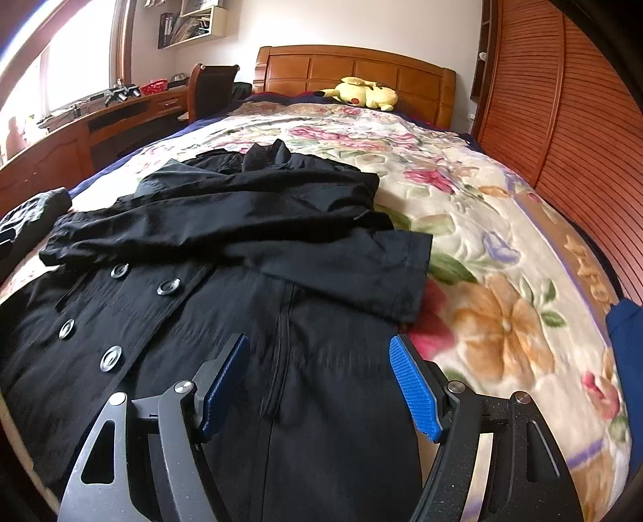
(1) When you look at this photo, can you tell me which of the two, the spot at pixel (133, 168) or the spot at pixel (400, 67), is positioned farther away from the camera that took it? Answer in a sentence.
Solution: The spot at pixel (400, 67) is further.
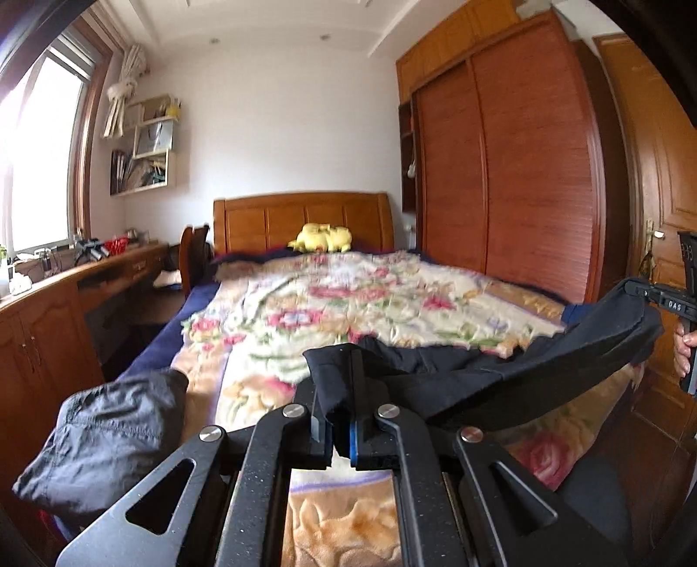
(2) When you look at this photo, can you tell me which of the two, the spot at pixel (459, 467) or the spot at pixel (214, 376), is positioned farther away from the camera that took it? Answer in a sentence.
Solution: The spot at pixel (214, 376) is further.
